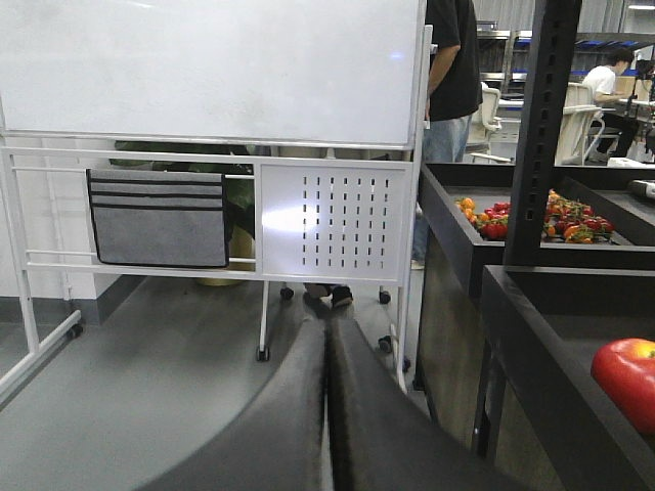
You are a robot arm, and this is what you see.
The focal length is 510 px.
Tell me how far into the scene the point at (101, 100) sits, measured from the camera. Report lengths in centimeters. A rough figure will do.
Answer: 139 cm or so.
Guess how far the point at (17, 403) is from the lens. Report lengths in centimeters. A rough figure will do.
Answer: I'd say 156 cm.
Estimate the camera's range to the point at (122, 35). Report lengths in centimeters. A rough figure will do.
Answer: Roughly 134 cm.
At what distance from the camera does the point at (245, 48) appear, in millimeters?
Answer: Estimated at 1335 mm.
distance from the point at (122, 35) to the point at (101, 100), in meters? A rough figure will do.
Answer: Approximately 0.18 m.
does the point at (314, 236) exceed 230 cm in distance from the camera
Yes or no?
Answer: no
